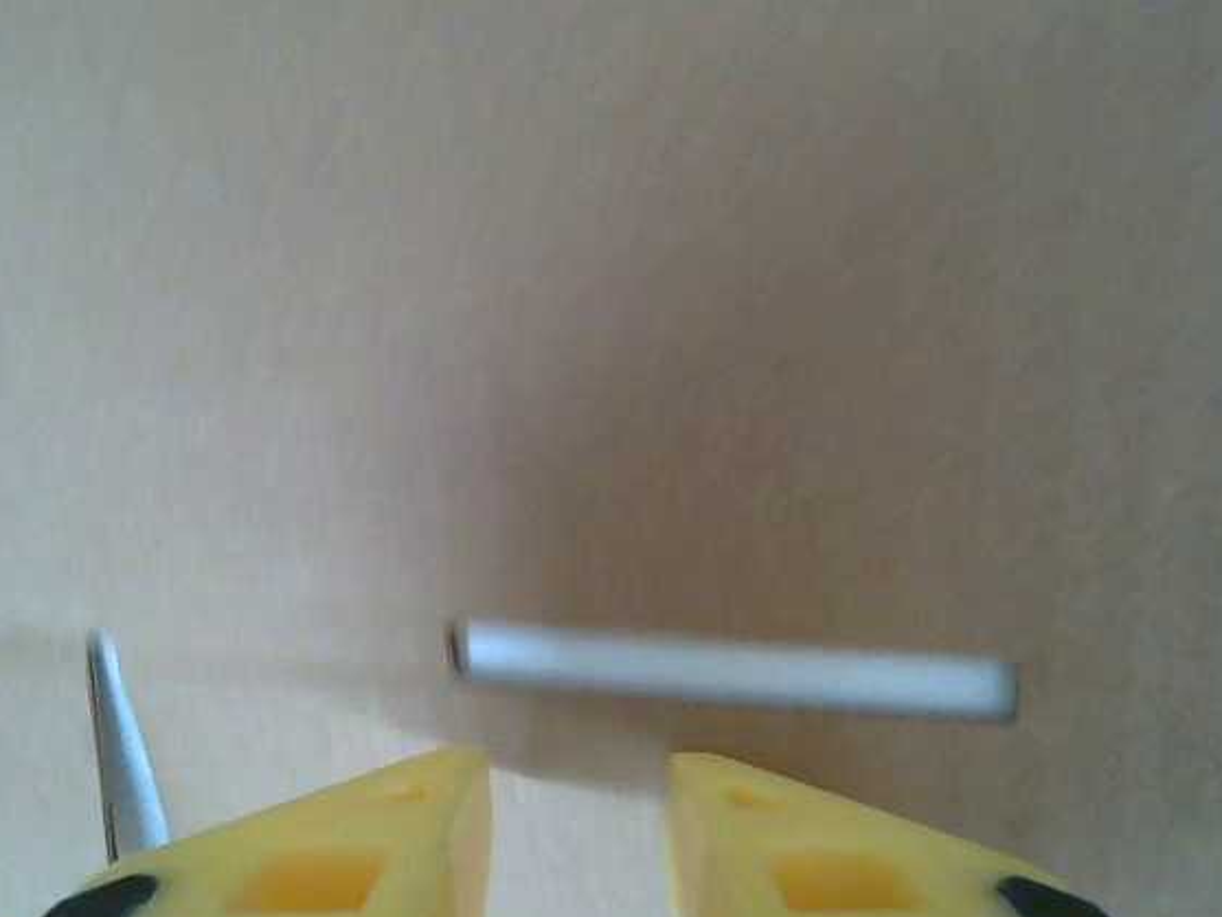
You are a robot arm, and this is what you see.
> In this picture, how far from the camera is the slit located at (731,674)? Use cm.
It's about 9.0 centimetres away.
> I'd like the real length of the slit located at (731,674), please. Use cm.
around 5.9 centimetres
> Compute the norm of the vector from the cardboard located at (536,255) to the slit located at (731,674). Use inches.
roughly 1.8 inches
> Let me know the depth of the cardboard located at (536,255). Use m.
It's roughly 0.083 metres from the lens.
